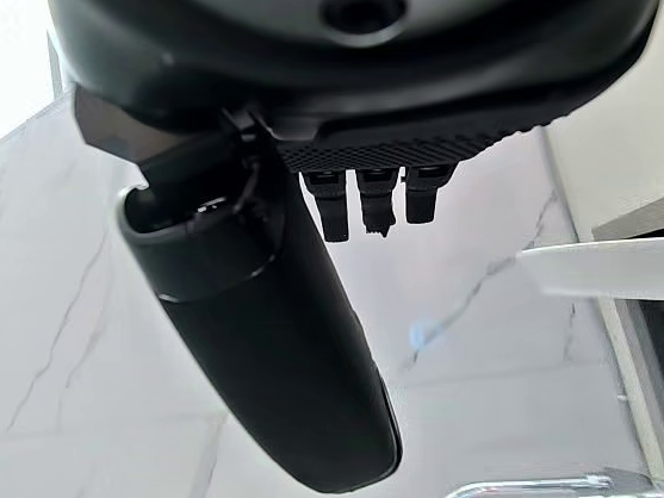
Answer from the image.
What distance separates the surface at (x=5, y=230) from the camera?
Depth: 101.3 cm.
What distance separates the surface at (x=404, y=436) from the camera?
Depth: 56.7 cm.
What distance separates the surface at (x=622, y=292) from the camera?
Depth: 20.5 cm.
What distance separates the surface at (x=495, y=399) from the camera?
Depth: 53.0 cm.
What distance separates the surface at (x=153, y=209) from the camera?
Depth: 6.0 cm.
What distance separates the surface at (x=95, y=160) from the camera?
Depth: 86.2 cm.
